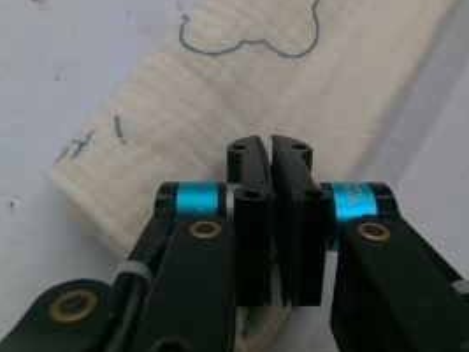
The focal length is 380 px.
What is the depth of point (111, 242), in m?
0.092
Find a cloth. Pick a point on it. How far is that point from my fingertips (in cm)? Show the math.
Where the fingertips would meet: at (263, 173), depth ≈ 11.2 cm
Cloth: at (288, 58), depth ≈ 12.8 cm
Forward = object depth - fingertip depth = 12.8 - 11.2 = 1.6 cm
Right of the fingertips ≈ 1.0 cm
Down from the fingertips ≈ -3.7 cm
Distance = sqrt(forward^2 + right^2 + down^2) = sqrt(1.6^2 + 1.0^2 + (-3.7)^2) = 4.2 cm
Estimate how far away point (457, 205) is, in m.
0.112
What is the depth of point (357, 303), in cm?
6.6
